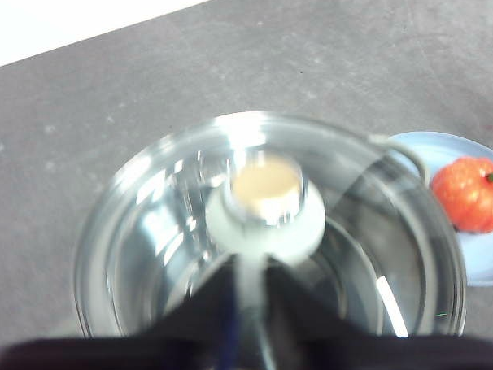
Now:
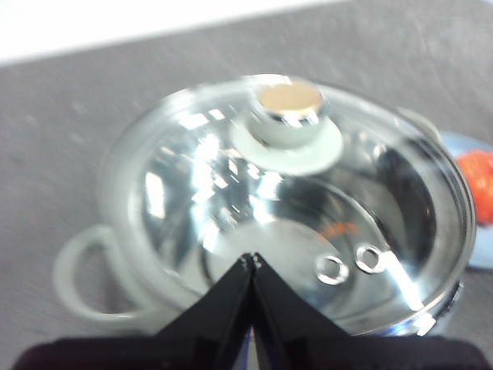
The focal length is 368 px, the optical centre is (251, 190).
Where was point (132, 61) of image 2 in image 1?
[100, 64]
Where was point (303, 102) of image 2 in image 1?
[280, 187]
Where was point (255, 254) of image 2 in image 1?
on the gripper
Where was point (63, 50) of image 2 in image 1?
[26, 56]
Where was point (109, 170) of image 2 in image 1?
[77, 254]
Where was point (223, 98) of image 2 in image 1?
[195, 144]
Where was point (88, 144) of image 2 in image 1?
[62, 171]
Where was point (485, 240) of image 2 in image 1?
[478, 251]
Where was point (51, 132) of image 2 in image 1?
[22, 160]
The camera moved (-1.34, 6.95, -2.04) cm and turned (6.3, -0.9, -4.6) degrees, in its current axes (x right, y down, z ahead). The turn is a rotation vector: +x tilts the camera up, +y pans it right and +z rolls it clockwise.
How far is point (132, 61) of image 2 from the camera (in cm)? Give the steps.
Match in image 1: (100, 64)
Lens distortion: small
Without the rotation = (100, 64) rotated by (-6.3, 0.9, 4.6) degrees = (120, 97)
Disparity in y = 97 - 61 = 36 px
Pixels from centre = 97 - 190 = -93 px
Depth = (focal length * move down - pixels from centre * move ahead) / disparity = (368 * 6.95 - (-93) * (-2.04)) / 36 = (2557.6 - 189.72) / 36 = 2367.88 / 36 = 65.8 cm
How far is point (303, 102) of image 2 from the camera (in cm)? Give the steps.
Match in image 1: (280, 187)
Lens distortion: small
Without the rotation = (280, 187) rotated by (-6.3, 0.9, 4.6) degrees = (285, 230)
Disparity in y = 230 - 102 = 128 px
Pixels from centre = 230 - 190 = 40 px
Depth = (focal length * move down - pixels from centre * move ahead) / disparity = (368 * 6.95 - 40 * (-2.04)) / 128 = (2557.6 - (-81.6)) / 128 = 2639.2 / 128 = 20.6 cm
